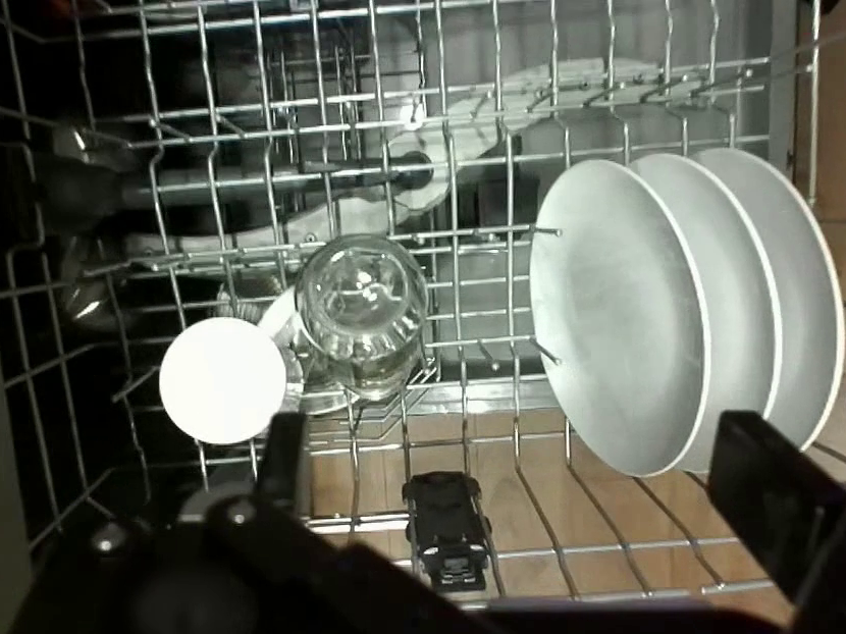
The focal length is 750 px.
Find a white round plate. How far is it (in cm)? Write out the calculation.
Position in the image: (618, 304)
Opposite edges: (581, 162), (659, 472)
Size in pixels = sqrt((659 - 581)^2 + (472 - 162)^2) = 320 px
True size: about 19.8 cm
Distance from the camera = focal length * true size / size in pixels = 750 * 19.8 / 320 = 46.4 cm
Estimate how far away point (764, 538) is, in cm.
13.9
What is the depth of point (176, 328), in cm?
58.3
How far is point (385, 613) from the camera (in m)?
0.086
